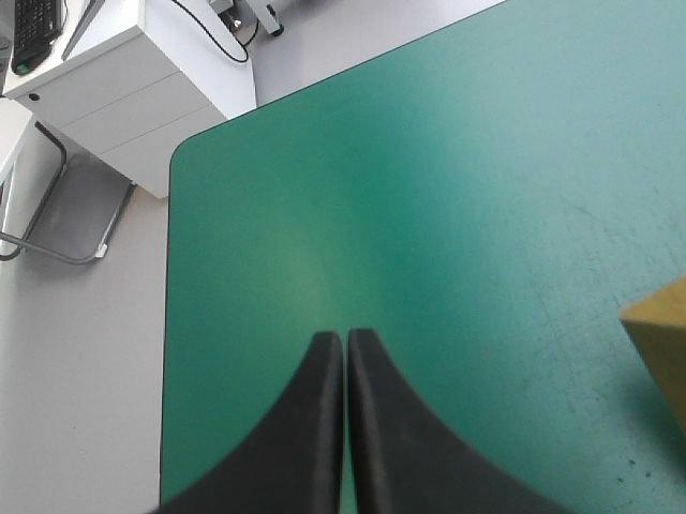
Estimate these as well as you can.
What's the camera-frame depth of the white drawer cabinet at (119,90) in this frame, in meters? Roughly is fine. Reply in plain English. The depth of the white drawer cabinet at (119,90) is 1.34 m.
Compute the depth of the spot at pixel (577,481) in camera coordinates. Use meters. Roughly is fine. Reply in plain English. Measured from the camera, the spot at pixel (577,481) is 0.35 m away.
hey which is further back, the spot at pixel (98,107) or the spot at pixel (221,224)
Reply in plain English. When the spot at pixel (98,107) and the spot at pixel (221,224) are compared by camera distance, the farther is the spot at pixel (98,107).
